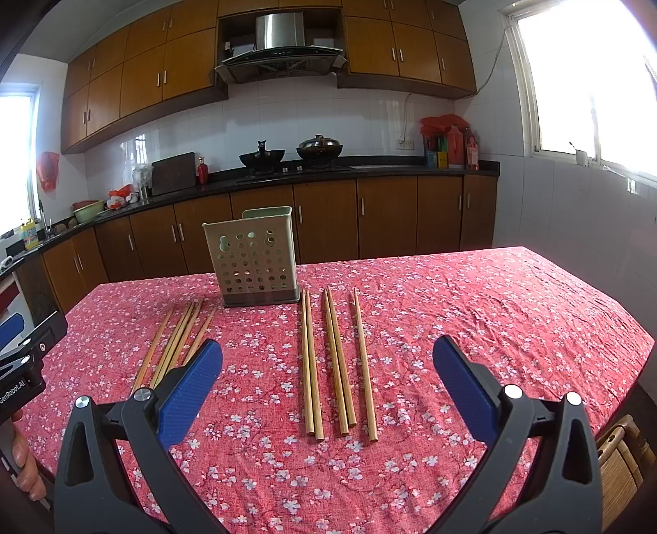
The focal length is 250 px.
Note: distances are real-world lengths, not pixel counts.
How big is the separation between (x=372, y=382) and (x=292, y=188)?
52.26 inches

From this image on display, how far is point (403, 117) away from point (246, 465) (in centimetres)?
232.5

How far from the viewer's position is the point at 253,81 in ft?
5.081

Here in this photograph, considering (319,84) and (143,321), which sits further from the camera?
(319,84)

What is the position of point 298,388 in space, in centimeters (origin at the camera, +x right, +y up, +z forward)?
(-3.1, -12.6, 24.1)

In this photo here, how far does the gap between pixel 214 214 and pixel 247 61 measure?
1.036 m

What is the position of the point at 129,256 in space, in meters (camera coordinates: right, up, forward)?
(-1.384, 0.073, 1.377)

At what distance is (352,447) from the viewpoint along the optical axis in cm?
17.4

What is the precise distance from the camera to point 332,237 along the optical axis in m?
1.566

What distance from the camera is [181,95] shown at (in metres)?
1.218

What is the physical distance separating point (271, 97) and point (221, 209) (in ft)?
3.411

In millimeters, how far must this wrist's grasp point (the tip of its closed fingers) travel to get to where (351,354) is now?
170

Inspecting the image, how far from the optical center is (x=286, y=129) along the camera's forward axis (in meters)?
1.757

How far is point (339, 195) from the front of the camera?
1471mm

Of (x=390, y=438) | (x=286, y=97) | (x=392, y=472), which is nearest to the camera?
(x=392, y=472)

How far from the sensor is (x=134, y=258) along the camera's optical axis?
139.0 cm

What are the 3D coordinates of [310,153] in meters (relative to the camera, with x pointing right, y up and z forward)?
(-0.114, 0.742, 1.549)

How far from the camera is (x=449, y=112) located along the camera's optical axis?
184.8 centimetres

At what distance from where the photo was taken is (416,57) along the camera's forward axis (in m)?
1.321

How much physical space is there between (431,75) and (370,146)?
0.803 meters

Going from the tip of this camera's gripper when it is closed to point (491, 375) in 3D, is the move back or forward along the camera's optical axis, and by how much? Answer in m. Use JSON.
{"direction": "back", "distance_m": 0.060}

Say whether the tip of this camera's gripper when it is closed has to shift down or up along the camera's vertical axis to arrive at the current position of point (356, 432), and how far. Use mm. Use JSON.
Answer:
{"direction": "down", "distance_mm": 108}

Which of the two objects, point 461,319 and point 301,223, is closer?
point 461,319

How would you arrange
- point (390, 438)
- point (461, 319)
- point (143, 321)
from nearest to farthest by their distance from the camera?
point (390, 438), point (461, 319), point (143, 321)

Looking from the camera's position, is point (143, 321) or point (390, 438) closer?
point (390, 438)

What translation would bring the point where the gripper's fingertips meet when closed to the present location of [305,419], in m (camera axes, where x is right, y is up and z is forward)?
(-0.022, -0.104, 0.075)

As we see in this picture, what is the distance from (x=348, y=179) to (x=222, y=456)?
1.465m
